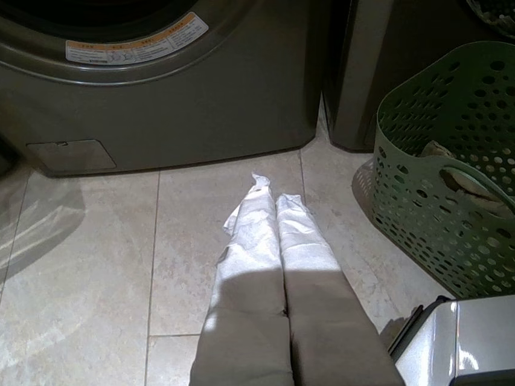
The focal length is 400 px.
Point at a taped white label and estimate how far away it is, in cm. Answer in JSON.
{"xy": [134, 52], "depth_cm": 62.6}
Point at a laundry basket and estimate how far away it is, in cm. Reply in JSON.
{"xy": [491, 103], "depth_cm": 67.4}
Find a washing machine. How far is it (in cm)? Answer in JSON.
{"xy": [118, 85], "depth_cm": 66.7}
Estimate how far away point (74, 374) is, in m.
0.758
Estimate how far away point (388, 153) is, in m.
0.568
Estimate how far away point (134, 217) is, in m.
0.883
